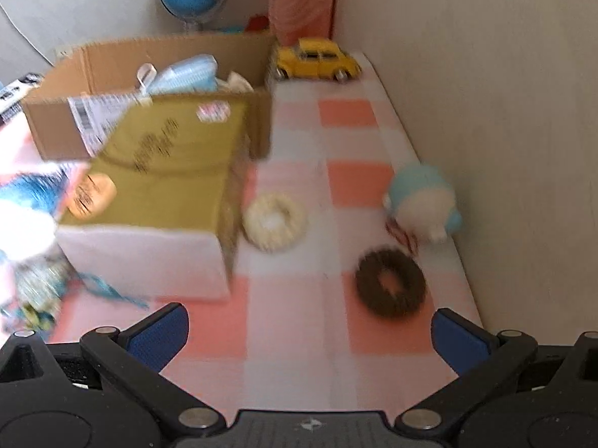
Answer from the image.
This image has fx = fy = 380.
estimated width of the brown scrunchie at pixel x=390, y=304 - 0.040 m
camera depth of the brown scrunchie at pixel x=390, y=304 - 0.204 m
depth reading for the yellow toy car - 0.411 m
